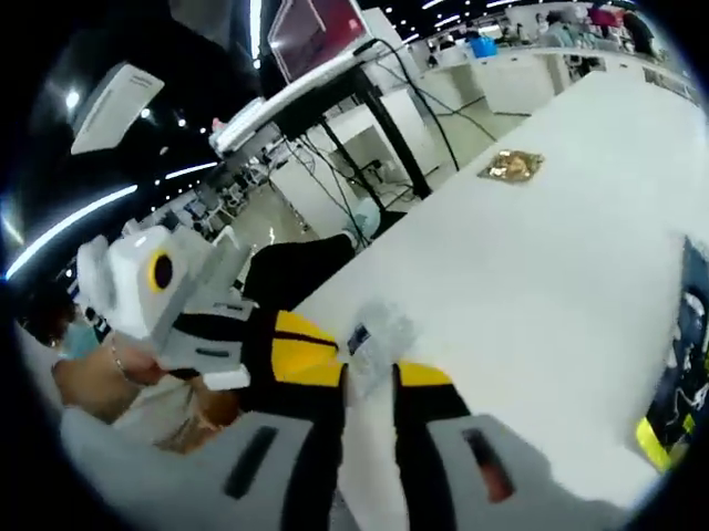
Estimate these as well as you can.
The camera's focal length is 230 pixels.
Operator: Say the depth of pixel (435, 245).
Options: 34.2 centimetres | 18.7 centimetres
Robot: 18.7 centimetres
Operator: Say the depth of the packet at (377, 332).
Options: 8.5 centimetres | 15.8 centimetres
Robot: 15.8 centimetres
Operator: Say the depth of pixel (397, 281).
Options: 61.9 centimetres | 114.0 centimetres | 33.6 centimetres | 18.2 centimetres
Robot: 18.2 centimetres
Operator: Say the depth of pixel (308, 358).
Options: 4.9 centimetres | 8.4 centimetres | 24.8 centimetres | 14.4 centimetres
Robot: 14.4 centimetres
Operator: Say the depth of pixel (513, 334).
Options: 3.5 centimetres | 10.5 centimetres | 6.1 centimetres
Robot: 10.5 centimetres
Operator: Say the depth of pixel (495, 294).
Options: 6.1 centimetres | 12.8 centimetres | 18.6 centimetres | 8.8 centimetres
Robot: 12.8 centimetres
